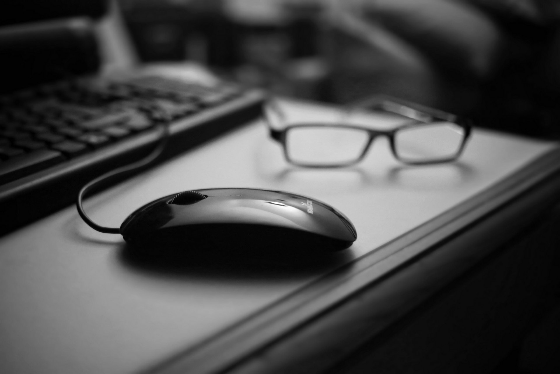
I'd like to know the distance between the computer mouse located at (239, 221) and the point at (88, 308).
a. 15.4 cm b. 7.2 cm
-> b.
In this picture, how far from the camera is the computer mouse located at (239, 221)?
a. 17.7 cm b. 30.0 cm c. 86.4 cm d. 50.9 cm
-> b.
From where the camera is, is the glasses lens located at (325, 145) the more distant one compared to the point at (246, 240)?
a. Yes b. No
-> a.
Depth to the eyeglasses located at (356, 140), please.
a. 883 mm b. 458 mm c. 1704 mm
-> b.
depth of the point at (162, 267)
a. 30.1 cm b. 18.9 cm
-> a.
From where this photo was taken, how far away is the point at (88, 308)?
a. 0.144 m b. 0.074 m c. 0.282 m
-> c.
